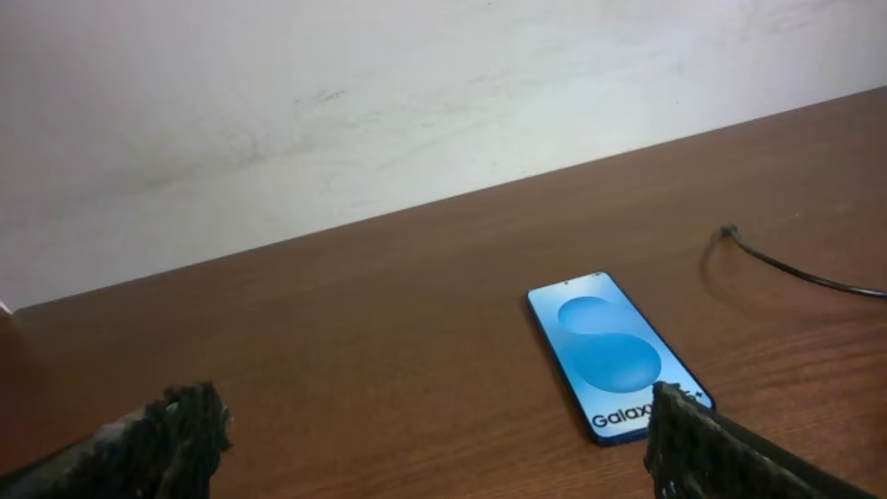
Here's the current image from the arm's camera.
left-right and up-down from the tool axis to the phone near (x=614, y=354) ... 119 mm to the right, 131 mm down
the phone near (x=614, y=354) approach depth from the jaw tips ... 179 mm
